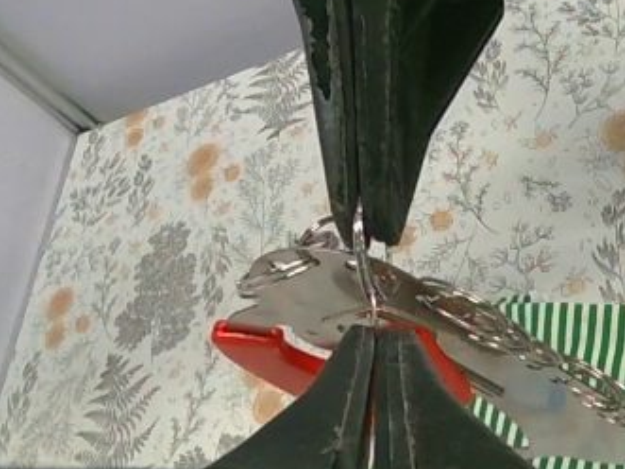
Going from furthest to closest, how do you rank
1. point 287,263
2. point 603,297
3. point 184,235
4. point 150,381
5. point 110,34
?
point 110,34, point 184,235, point 150,381, point 603,297, point 287,263

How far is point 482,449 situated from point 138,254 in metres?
0.74

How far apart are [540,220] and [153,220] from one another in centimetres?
43.3

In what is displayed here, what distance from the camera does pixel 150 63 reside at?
946 mm

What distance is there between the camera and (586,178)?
550mm

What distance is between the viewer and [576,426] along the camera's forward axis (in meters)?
0.18

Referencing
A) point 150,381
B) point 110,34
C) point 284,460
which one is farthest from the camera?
point 110,34

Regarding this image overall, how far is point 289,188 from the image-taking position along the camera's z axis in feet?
2.38

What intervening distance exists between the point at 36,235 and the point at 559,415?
86.1cm

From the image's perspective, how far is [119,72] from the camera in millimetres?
964

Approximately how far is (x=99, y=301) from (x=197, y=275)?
13.0 cm

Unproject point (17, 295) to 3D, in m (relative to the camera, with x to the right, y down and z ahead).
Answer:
(-0.343, 0.073, 0.896)

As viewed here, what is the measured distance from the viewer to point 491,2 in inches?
7.02

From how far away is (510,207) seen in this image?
22.62 inches

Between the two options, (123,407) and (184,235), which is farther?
(184,235)

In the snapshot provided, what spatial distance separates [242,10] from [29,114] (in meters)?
0.32

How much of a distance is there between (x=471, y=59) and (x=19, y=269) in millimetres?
833

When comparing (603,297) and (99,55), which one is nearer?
(603,297)

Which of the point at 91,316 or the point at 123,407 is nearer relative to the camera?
the point at 123,407

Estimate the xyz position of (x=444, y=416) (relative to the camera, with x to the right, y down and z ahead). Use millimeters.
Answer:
(17, 24, 93)

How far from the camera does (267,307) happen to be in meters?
0.17

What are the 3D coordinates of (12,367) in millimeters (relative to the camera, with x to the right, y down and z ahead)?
(-320, 143, 817)

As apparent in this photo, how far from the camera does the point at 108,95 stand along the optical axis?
1.00m
